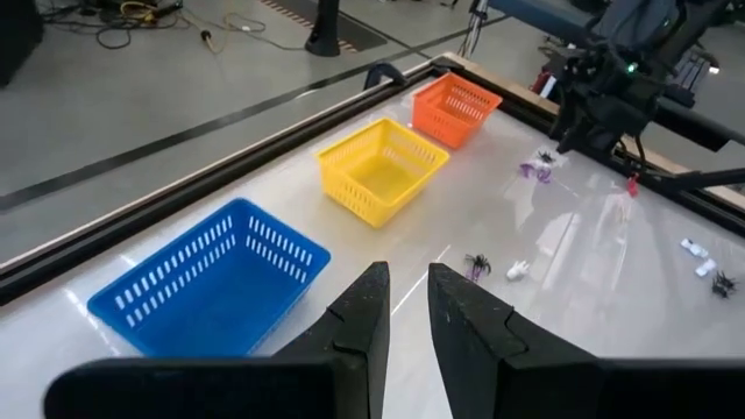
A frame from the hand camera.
Keeping the black spider at (x=480, y=262) where it is, which way must the blue basket at (x=200, y=302) be moved to reach it, right or left? -> right
Is the gripper's fingertip position short of the black spider at (x=480, y=262) after moving 0.2 metres forward? Answer yes or no. -> yes
Is a 0.08 metres forward movement of the gripper going to undershoot the blue basket at (x=200, y=302) with the fingertips? Answer yes or no. -> yes
